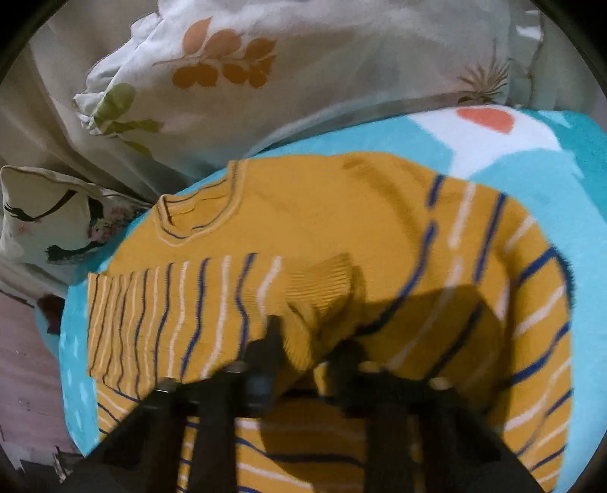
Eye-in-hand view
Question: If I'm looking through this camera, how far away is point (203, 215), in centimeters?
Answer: Roughly 21 cm from the viewpoint.

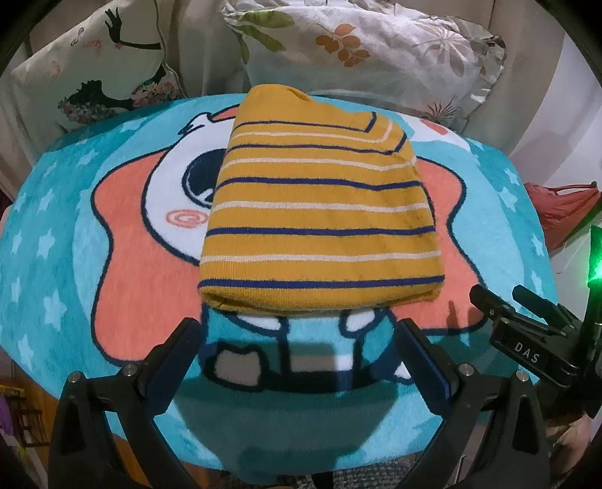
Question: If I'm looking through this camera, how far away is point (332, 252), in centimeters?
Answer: Roughly 17 cm from the viewpoint.

